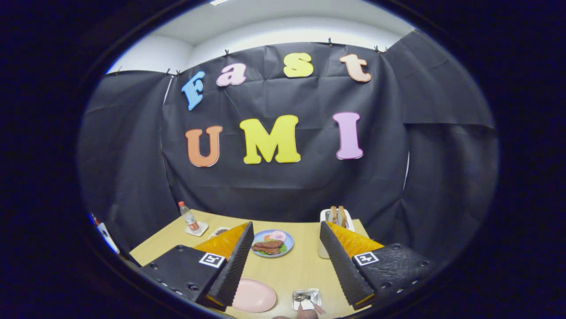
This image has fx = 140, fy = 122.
Question: is the camera less than 140cm away from pixel (193,91)
Answer: Yes

Question: If I'm looking through this camera, how far away is pixel (246,89)? Answer in centimeters.
Answer: 80.3

Question: How far does the camera sit from pixel (296,93)? Answer in centimeters.
Answer: 79.3

Question: camera to pixel (189,89) longer than camera to the small bottle at pixel (189,216)?
Answer: Yes

Question: What's the z-distance of pixel (185,107) from the camera? Answer in centimeters.
Answer: 83.8

Question: Quick one: depth of pixel (248,198)? Answer in centimeters.
Answer: 86.4

Question: What's the distance from my viewpoint to pixel (310,184)? Answer in centimeters.
Answer: 82.3

